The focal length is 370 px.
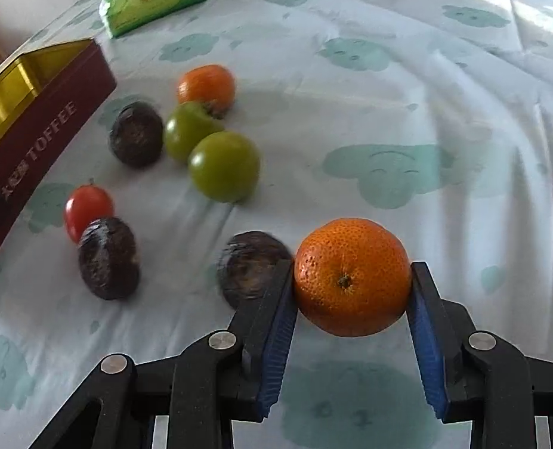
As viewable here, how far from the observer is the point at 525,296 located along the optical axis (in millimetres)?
127

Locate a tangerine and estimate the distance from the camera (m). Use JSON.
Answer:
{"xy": [352, 276], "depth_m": 0.102}

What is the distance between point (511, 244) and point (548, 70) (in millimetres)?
167

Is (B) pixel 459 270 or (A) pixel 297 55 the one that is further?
(A) pixel 297 55

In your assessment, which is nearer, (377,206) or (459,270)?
(459,270)

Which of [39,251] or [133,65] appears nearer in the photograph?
[39,251]

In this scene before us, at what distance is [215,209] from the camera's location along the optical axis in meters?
0.195

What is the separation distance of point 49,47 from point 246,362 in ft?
1.316

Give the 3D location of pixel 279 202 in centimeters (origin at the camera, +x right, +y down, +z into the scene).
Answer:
(0.2, -1.1, 18.9)

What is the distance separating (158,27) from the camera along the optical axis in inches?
14.55

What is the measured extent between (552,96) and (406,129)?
0.113 m

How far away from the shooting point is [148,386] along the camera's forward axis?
77 millimetres

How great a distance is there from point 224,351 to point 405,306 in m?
0.057

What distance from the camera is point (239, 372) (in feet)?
0.260

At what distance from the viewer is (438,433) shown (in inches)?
4.38

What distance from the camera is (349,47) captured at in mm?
260

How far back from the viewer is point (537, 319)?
0.120m

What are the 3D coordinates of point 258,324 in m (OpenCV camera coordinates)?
(-0.005, 0.025, 0.090)
